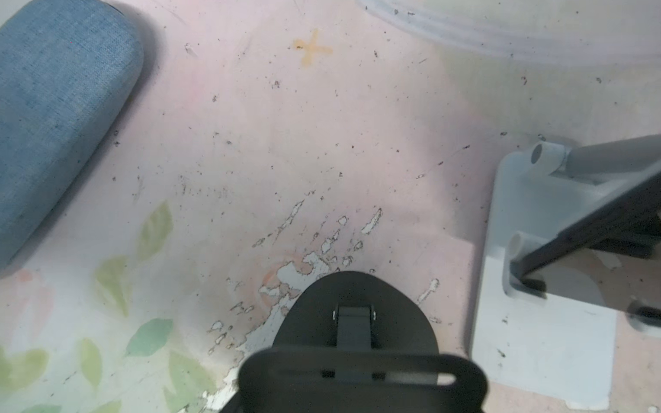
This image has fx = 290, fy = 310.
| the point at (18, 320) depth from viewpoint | 16.4 centimetres. |
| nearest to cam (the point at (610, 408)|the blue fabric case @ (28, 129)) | The point at (610, 408). |
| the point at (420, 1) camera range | 18.7 centimetres. |
